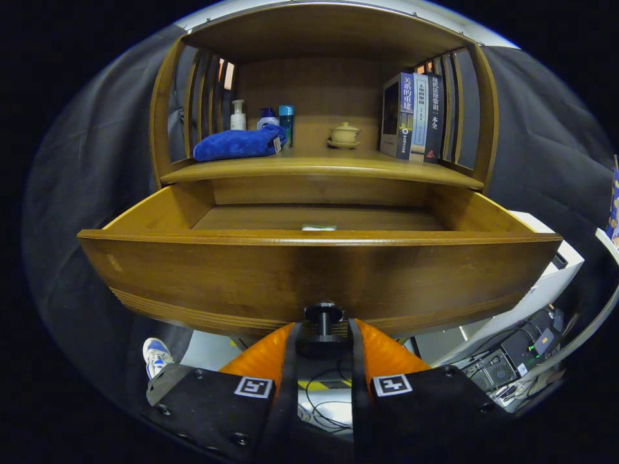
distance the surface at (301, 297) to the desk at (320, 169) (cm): 20.1
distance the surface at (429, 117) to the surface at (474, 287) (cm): 40.9
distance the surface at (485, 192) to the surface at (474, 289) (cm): 24.8
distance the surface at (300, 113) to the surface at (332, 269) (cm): 58.6
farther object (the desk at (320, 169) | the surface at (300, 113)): surface at (300, 113)
